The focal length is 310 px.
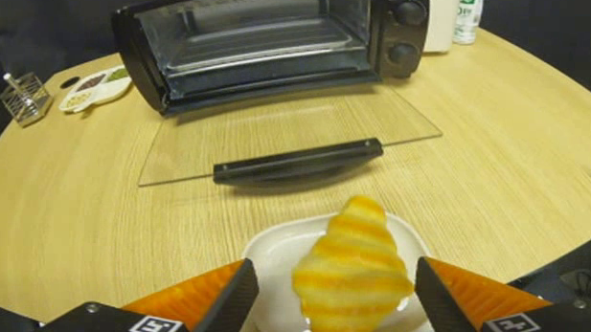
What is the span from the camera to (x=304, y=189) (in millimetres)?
315

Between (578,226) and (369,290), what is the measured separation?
0.26 m

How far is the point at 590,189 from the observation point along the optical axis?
26.2cm

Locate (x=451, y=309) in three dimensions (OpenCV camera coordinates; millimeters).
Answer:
(56, 63, 96)

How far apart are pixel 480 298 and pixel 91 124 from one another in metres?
0.56

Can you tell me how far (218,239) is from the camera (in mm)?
283

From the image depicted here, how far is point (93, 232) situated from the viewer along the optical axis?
0.979 ft

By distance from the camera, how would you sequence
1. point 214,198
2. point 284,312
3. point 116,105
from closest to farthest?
point 284,312 → point 214,198 → point 116,105

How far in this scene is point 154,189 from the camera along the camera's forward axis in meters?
0.33

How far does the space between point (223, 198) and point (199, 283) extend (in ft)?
0.63

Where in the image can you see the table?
[52, 223]

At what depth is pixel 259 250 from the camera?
26.1 cm

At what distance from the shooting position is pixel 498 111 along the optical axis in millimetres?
374

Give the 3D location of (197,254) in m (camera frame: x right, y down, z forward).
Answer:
(-0.093, 0.094, 0.274)

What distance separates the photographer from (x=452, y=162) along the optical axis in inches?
12.62

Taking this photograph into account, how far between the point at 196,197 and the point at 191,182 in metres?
0.03

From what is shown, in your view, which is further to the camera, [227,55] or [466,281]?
[227,55]

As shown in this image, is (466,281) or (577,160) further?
(577,160)
